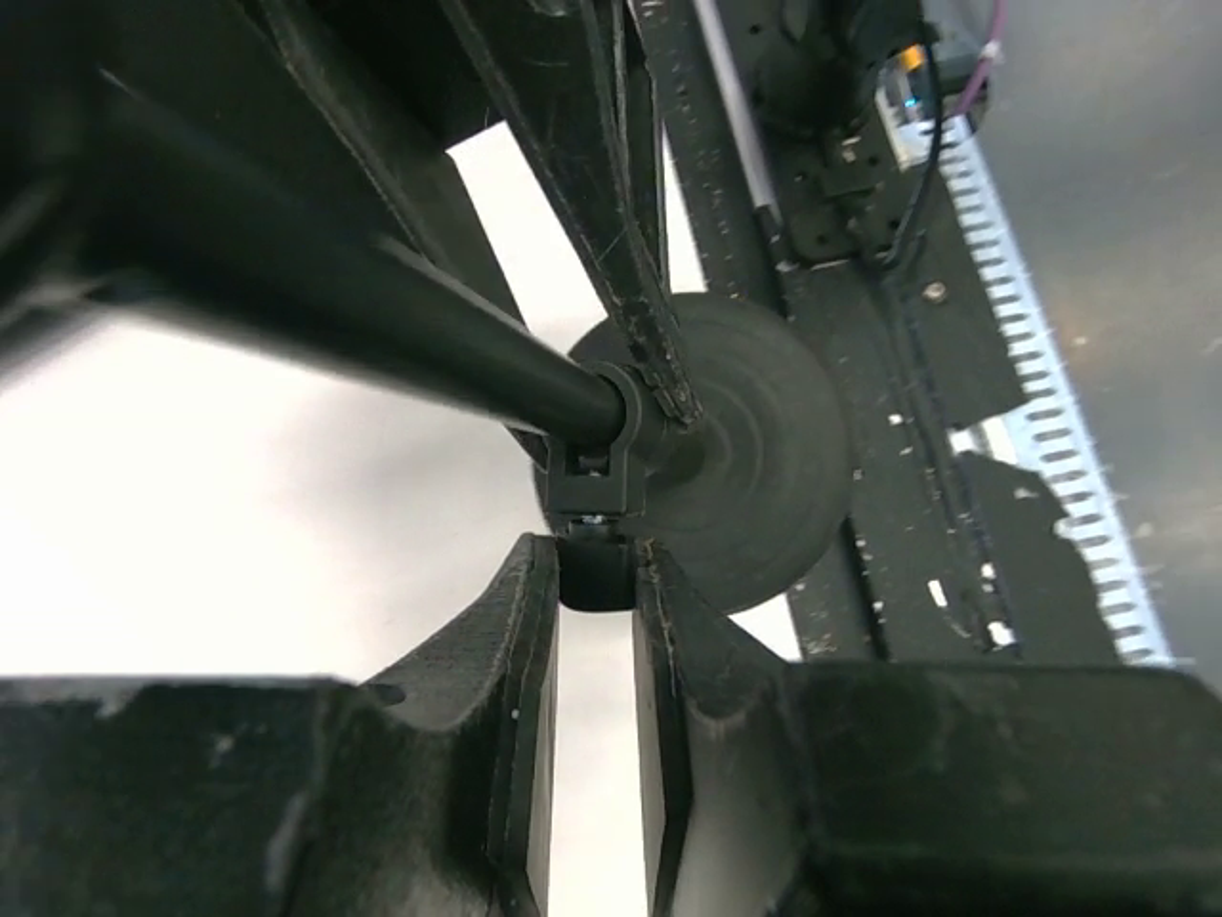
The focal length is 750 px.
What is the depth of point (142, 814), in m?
0.030
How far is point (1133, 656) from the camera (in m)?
0.347
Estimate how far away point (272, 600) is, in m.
0.370
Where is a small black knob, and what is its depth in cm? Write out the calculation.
Pixel: (596, 583)
Edge pixels: (596, 526), (596, 612)
Size in pixels = 612 − 526 = 86 px
Real size ≈ 1.6 cm
Distance = focal length × real size ÷ size in pixels = 750 × 1.6 ÷ 86 = 14.0 cm
